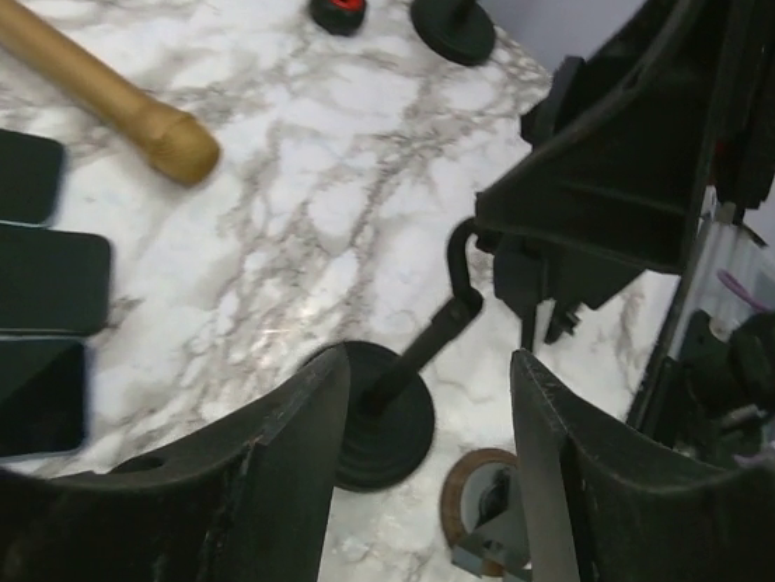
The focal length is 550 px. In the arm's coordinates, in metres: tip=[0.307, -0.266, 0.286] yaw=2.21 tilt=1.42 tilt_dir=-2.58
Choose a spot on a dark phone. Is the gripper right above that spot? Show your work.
Dark phone: at (42, 369)
Spot straight below the gripper: (266, 508)
Gap right in the image ≈ -0.143 m
Gap up in the image ≈ 0.065 m
Image right, in the arm's axes = (cos(yaw), sin(yaw)) = (cos(2.21), sin(2.21)) = (-0.597, 0.803)
Image up, in the arm's axes = (-sin(yaw), cos(yaw)) = (-0.803, -0.597)
Move = gap right · image right + gap up · image up = -0.143 · (-0.597, 0.803) + 0.065 · (-0.803, -0.597) = (0.033, -0.154) m
Goal = tip + move = (0.307, -0.266) + (0.033, -0.154) = (0.340, -0.420) m
Length of the move = √(0.033² + (-0.154)²) = 0.157 m
Lined up (within 0.02 m)? 0.157 ≥ 0.02, so no
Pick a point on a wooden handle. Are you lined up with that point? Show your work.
Wooden handle: at (175, 145)
Spot straight below the gripper: (266, 508)
Gap right in the image ≈ -0.109 m
Gap up in the image ≈ 0.224 m
Image right, in the arm's axes = (cos(yaw), sin(yaw)) = (cos(2.21), sin(2.21)) = (-0.597, 0.803)
Image up, in the arm's axes = (-sin(yaw), cos(yaw)) = (-0.803, -0.597)
Move = gap right · image right + gap up · image up = -0.109 · (-0.597, 0.803) + 0.224 · (-0.803, -0.597) = (-0.115, -0.221) m
Goal = tip + move = (0.307, -0.266) + (-0.115, -0.221) = (0.192, -0.487) m
Length of the move = √((-0.115)² + (-0.221)²) = 0.249 m
Lined up (within 0.02 m)? 0.249 ≥ 0.02, so no
